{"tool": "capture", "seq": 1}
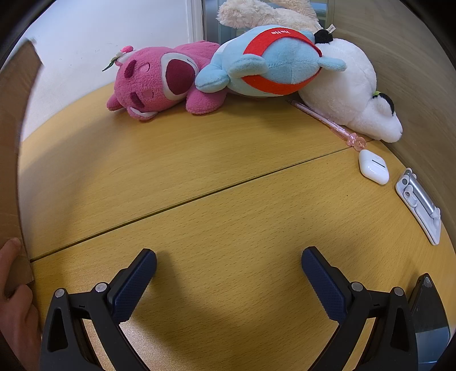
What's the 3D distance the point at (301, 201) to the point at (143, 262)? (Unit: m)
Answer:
Somewhere around 0.127 metres.
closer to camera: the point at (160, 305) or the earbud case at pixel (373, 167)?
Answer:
The point at (160, 305) is in front.
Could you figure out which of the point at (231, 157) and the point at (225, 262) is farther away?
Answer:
the point at (231, 157)
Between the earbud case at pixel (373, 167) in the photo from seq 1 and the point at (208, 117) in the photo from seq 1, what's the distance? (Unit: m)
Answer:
Approximately 0.220 metres.
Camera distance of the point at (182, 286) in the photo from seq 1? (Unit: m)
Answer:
Around 0.102 metres.
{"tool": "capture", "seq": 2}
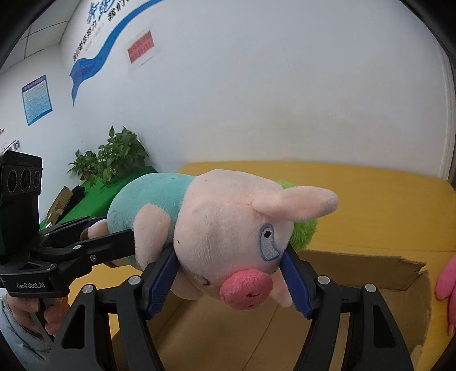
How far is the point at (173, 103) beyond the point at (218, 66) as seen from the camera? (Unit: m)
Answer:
It's 0.193 metres farther away.
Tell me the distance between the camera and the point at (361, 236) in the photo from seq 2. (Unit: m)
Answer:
0.312 metres from the camera.
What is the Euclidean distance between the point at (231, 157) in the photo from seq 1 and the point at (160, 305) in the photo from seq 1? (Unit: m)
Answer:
It comes to 0.143 metres.
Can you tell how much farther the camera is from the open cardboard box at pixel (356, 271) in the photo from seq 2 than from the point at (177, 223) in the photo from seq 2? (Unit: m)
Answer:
Around 0.106 metres, I think.
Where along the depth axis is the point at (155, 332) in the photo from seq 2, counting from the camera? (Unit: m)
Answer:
0.225 metres from the camera.
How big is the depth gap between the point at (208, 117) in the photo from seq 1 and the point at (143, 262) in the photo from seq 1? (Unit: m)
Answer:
Roughly 0.131 metres.
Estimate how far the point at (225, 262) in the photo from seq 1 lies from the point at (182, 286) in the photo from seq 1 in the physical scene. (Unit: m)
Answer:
Best guess: 0.033 metres.
